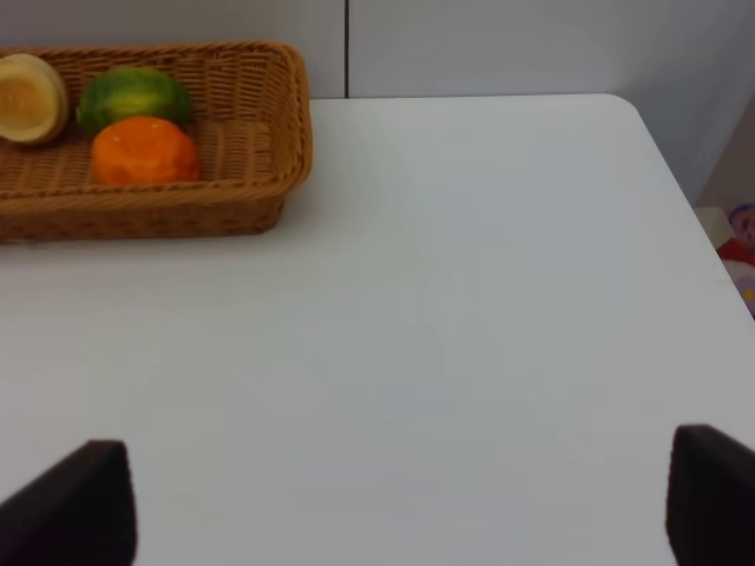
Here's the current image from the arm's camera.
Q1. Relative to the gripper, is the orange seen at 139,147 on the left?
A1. yes

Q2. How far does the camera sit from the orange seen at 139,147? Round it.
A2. Depth: 20 inches.

